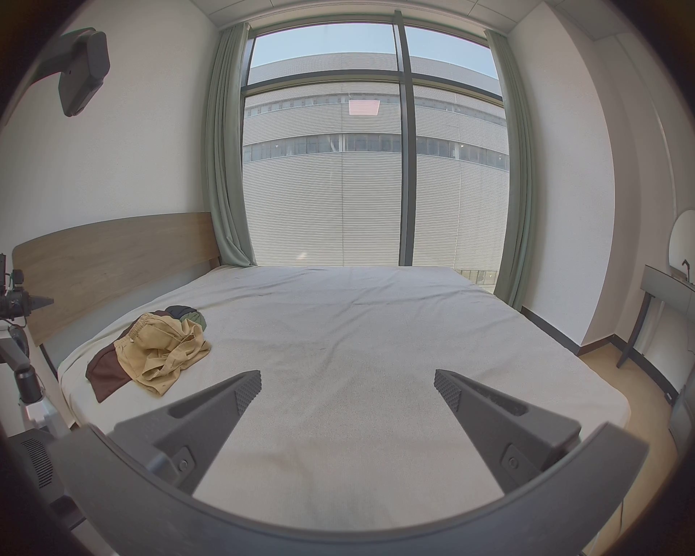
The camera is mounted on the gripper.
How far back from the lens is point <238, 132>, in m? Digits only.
1.137
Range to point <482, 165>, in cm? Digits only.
119.3
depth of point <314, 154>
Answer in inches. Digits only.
52.5
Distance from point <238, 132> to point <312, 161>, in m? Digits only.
0.676
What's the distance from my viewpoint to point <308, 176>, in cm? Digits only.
138.6
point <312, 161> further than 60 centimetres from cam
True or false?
True.
